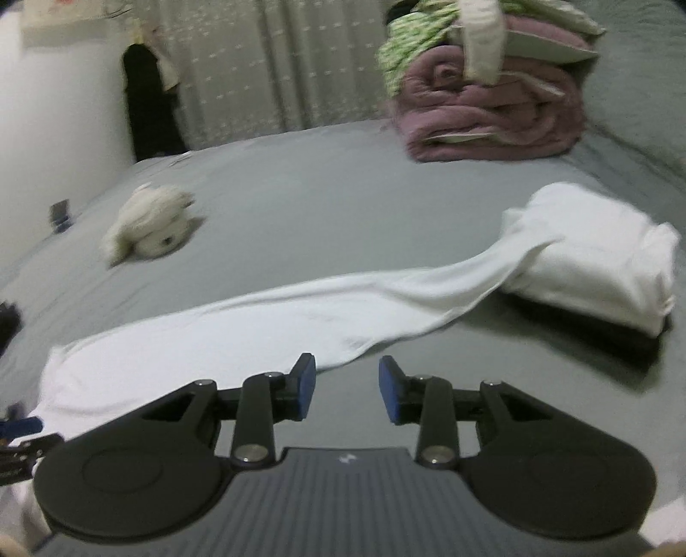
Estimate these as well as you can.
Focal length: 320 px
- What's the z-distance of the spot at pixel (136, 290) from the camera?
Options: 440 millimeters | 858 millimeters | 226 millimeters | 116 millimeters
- 440 millimeters
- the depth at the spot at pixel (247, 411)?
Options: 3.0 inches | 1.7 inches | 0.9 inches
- 3.0 inches
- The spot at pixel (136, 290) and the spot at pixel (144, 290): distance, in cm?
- 2.3 centimeters
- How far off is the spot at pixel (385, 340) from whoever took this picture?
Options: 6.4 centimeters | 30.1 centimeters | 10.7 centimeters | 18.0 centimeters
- 30.1 centimeters
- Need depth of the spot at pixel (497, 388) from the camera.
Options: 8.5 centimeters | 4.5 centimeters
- 8.5 centimeters
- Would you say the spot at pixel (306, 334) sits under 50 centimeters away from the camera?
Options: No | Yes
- Yes
